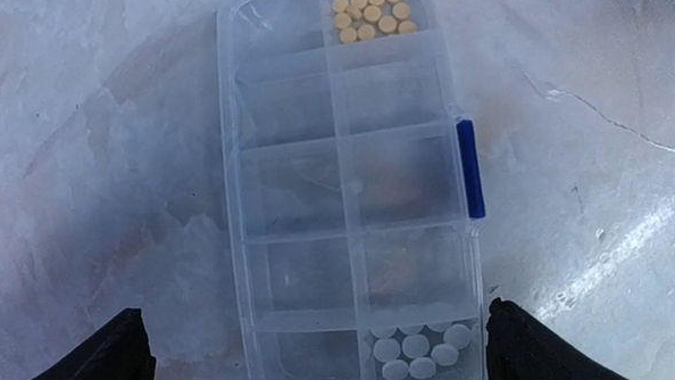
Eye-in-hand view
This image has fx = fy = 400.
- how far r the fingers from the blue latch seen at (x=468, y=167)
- 0.063 meters
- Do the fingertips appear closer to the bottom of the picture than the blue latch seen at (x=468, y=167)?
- yes
